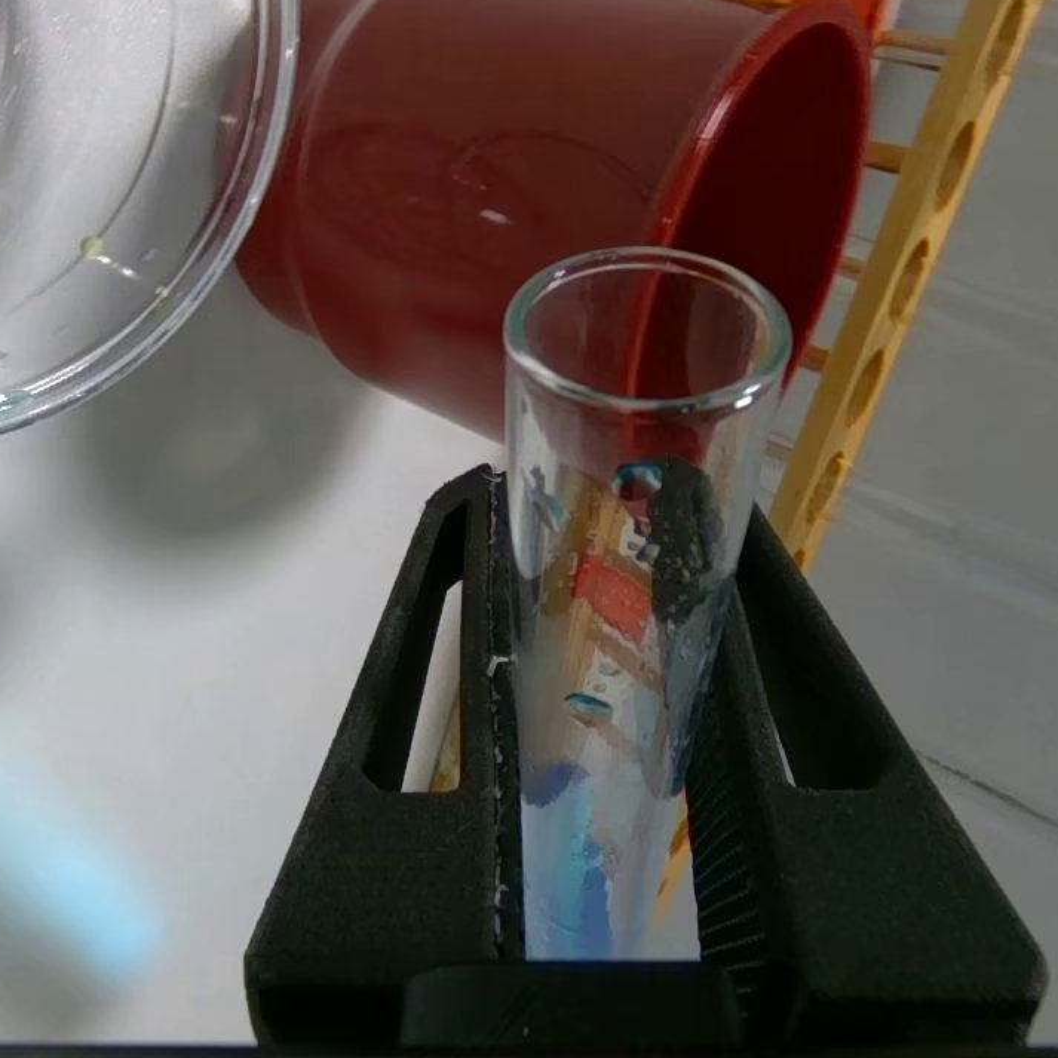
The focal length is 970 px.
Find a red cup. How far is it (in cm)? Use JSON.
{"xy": [534, 125], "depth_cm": 12.8}
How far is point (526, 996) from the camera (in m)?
0.07
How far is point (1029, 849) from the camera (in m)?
0.44
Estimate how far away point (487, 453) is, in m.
0.29
